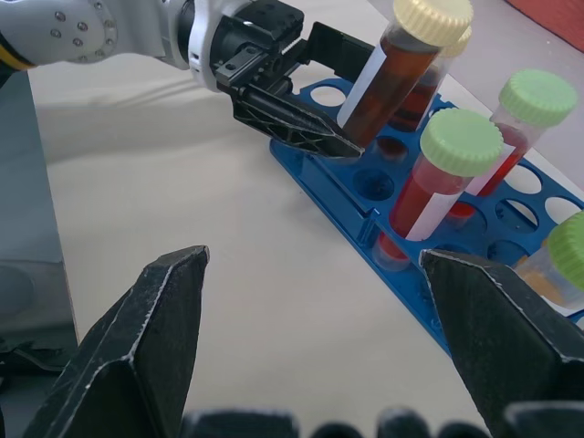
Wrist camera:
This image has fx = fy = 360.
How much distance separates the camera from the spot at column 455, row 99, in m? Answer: About 0.353 meters
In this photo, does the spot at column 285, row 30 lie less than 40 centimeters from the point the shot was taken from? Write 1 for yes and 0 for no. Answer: 1
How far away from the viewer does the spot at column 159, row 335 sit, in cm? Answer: About 6.6 centimeters
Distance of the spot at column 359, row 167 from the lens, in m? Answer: About 0.245 meters
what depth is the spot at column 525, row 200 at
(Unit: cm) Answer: About 24.0 centimeters
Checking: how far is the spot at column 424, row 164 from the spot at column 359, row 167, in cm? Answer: About 7.3 centimeters
